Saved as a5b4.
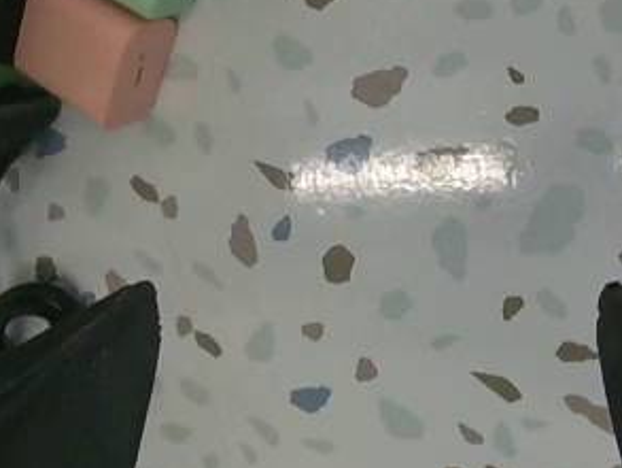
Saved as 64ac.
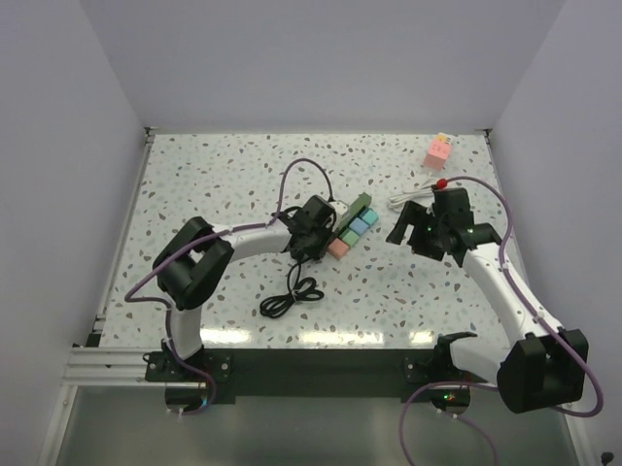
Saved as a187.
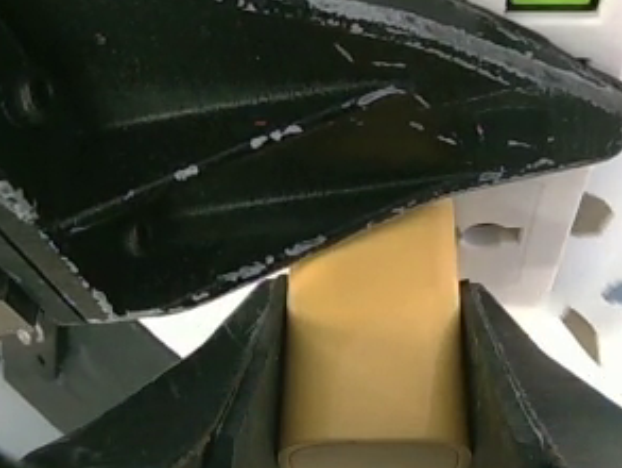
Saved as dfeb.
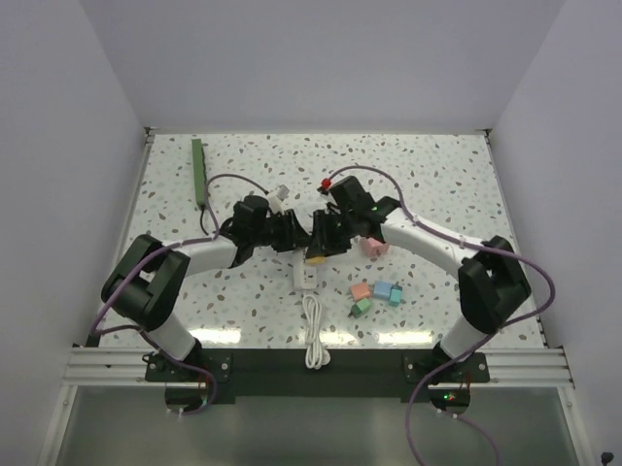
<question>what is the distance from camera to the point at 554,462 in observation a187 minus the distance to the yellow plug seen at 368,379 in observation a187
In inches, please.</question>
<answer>About -1.8 inches</answer>
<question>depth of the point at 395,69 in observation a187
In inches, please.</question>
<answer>About 4.0 inches</answer>
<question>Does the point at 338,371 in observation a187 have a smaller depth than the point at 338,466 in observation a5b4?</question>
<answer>Yes</answer>
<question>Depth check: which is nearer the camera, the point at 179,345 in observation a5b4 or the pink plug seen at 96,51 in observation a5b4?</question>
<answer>The pink plug seen at 96,51 in observation a5b4</answer>
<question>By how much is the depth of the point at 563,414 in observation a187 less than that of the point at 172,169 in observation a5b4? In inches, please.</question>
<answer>9.2 inches</answer>
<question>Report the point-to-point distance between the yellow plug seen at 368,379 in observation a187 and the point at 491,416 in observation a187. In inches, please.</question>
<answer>About 0.8 inches</answer>
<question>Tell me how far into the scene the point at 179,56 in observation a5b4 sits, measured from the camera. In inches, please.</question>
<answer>About 11.8 inches</answer>
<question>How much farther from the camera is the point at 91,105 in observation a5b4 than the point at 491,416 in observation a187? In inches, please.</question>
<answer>7.4 inches</answer>
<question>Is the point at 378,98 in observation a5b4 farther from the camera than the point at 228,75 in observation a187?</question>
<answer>Yes</answer>
